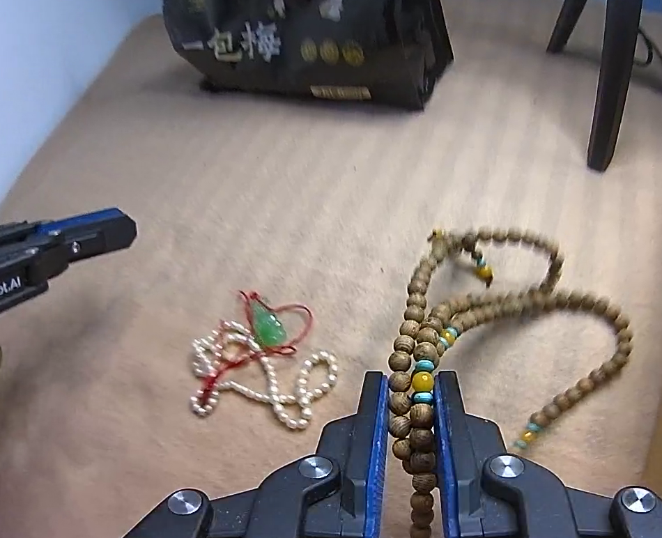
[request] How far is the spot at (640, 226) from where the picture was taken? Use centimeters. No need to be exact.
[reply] 18 cm
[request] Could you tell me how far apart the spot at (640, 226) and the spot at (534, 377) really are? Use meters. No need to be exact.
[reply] 0.10 m
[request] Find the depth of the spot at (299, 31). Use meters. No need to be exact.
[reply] 0.26 m
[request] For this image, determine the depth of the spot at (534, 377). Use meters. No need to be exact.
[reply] 0.16 m
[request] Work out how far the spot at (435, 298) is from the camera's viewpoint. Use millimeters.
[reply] 196 mm
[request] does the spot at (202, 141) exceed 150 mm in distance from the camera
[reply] yes
